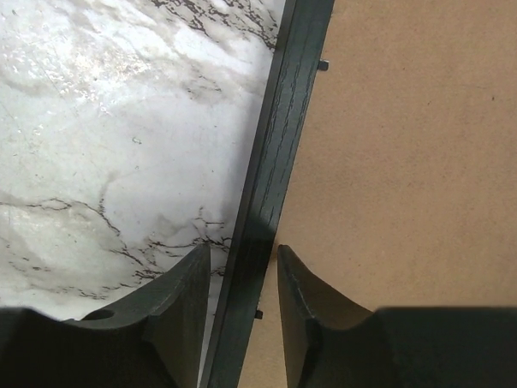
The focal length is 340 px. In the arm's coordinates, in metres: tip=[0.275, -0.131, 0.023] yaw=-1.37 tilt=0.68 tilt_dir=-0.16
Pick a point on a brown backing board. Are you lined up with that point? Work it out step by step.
Brown backing board: at (407, 209)
Where the gripper would land if it went straight down: (243, 252)
Offset right in the picture ≈ 0.085 m
Offset up in the picture ≈ 0.013 m
Picture right, in the arm's axes = (cos(yaw), sin(yaw)) = (cos(-1.37), sin(-1.37)) = (0.199, -0.980)
Picture up, in the arm's axes = (-sin(yaw), cos(yaw)) = (0.980, 0.199)
Move = offset right × picture right + offset up × picture up = 0.085 × (0.199, -0.980) + 0.013 × (0.980, 0.199) = (0.030, -0.081) m
Goal = tip + move = (0.275, -0.131) + (0.030, -0.081) = (0.305, -0.212) m
Distance to move = √(0.030² + (-0.081)²) = 0.086 m
Lined up (within 0.02 m)? 0.086 ≥ 0.02, so no
